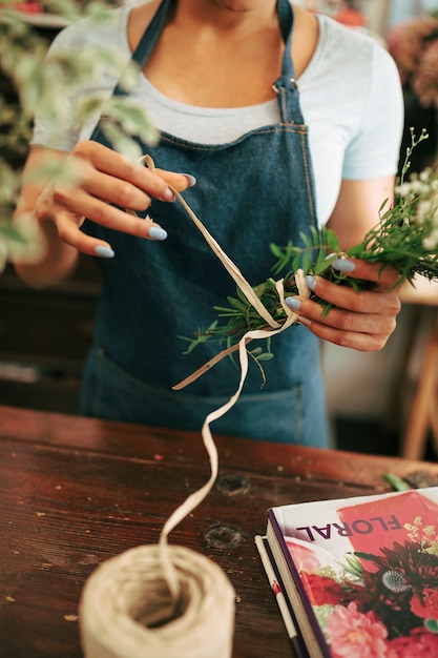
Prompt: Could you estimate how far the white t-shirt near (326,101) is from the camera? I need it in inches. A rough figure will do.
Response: That's 39 in.

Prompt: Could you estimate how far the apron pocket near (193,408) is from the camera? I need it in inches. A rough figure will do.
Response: That's 43 in.

